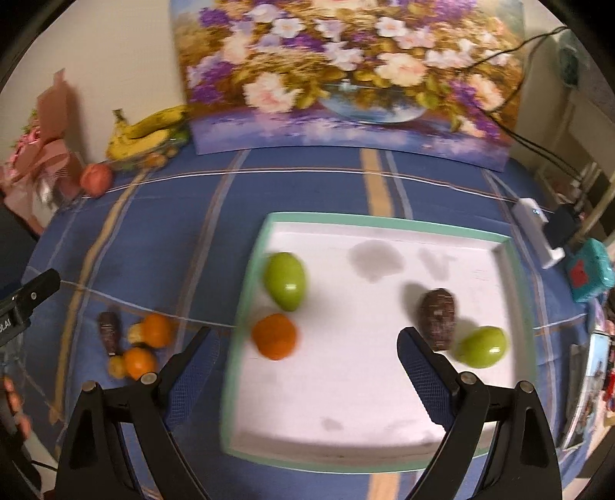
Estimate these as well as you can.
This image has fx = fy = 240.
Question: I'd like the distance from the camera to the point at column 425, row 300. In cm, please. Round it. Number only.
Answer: 19

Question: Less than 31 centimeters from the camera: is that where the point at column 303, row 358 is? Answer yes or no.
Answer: yes

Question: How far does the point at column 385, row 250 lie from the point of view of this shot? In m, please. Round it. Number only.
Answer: 0.24

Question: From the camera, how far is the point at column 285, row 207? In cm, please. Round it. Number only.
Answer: 28

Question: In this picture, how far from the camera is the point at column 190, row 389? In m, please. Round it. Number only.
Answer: 0.07

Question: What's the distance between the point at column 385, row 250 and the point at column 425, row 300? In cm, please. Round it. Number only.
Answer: 7

